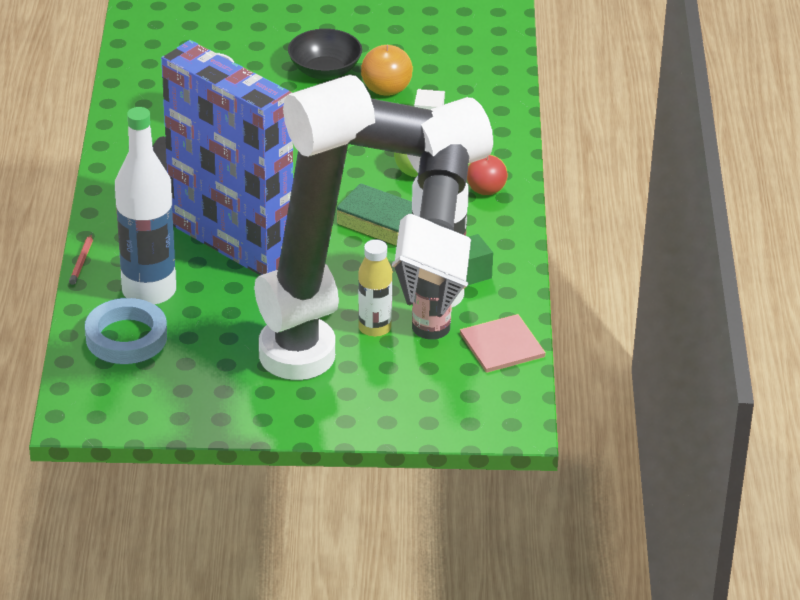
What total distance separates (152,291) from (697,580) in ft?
2.913

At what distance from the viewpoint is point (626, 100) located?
217.15 inches

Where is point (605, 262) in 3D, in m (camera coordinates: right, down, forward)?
(0.404, -0.074, 5.089)

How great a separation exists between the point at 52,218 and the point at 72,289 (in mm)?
1551

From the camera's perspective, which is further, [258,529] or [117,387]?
[258,529]

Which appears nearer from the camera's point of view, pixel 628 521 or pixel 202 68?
pixel 202 68

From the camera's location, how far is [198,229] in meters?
3.720

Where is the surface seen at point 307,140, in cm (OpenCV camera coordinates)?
(-11.3, -19.5, 315.8)

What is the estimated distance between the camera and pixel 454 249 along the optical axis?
3.158 metres

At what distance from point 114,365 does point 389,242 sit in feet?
1.518

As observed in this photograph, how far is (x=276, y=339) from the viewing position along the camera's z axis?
3.505 meters

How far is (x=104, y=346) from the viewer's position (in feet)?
11.531

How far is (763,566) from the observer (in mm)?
4451

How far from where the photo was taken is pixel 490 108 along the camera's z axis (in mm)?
3999

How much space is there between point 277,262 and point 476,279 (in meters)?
0.283

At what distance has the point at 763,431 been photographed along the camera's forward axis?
4716mm

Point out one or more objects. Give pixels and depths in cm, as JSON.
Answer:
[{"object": "tile", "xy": [502, 343], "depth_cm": 355.7}, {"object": "bowl", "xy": [325, 53], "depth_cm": 409.5}]

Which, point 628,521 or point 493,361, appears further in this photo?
point 628,521
